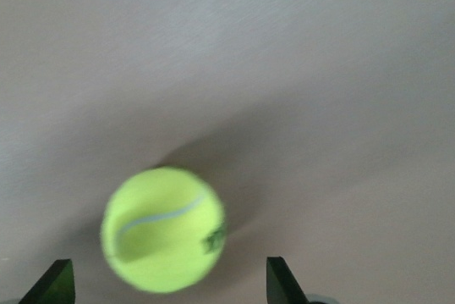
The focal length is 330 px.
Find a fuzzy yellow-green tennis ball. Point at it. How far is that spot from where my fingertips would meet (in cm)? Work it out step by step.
Where the fingertips would meet: at (170, 265), depth ≈ 16.4 cm
Fuzzy yellow-green tennis ball: at (162, 229), depth ≈ 16.9 cm
Forward = object depth - fingertip depth = 16.9 - 16.4 = 0.5 cm
Right of the fingertips ≈ -0.4 cm
Down from the fingertips ≈ -1.7 cm
Distance = sqrt(forward^2 + right^2 + down^2) = sqrt(0.5^2 + (-0.4)^2 + (-1.7)^2) = 1.8 cm
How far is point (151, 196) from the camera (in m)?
0.174
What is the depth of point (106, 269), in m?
0.231
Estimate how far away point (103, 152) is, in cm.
21.5
